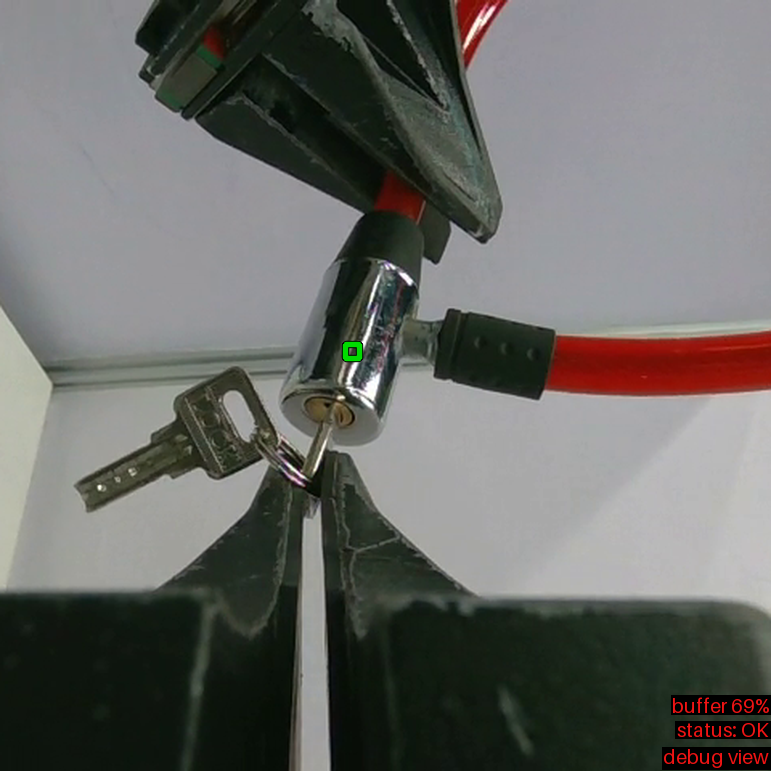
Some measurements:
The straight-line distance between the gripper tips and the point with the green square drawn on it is 27 millimeters.
